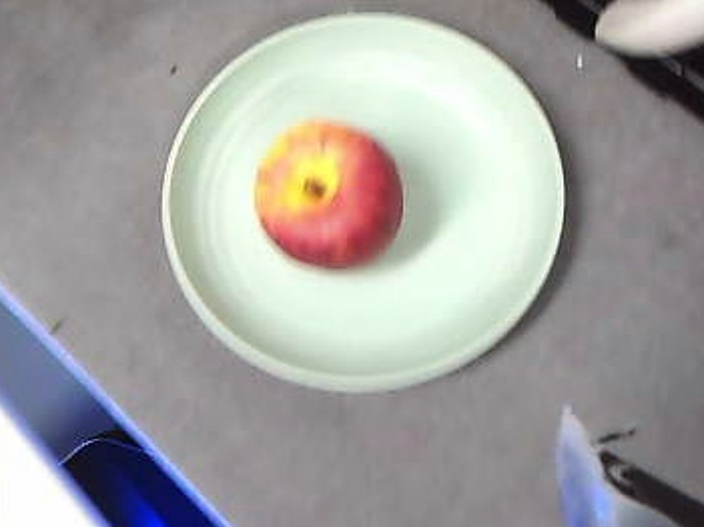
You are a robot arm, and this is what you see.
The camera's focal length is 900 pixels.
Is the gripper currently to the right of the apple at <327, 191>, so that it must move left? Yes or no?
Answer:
no
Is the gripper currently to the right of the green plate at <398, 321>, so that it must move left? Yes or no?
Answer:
no
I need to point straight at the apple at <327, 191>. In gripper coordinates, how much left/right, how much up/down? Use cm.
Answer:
Aligning the claw with the apple at <327, 191> in the gripper frame takes 2.1 cm to the right and 3.5 cm down.
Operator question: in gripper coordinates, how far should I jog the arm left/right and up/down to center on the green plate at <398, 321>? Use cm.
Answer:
Move the gripper 5.8 cm to the right and 10.8 cm down.
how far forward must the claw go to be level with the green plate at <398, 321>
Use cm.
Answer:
29.7 cm along the approach axis.
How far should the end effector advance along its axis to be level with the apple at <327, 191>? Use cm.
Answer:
It's 27.7 cm.
